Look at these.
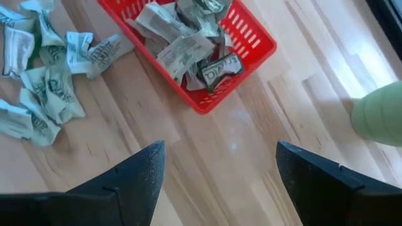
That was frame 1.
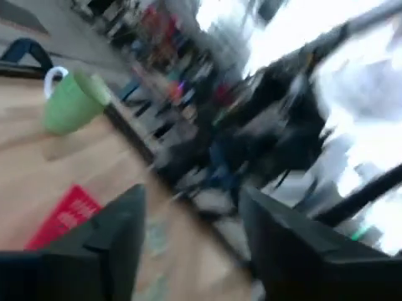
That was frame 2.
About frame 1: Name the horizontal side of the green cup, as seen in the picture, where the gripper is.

left

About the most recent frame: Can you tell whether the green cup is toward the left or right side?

left

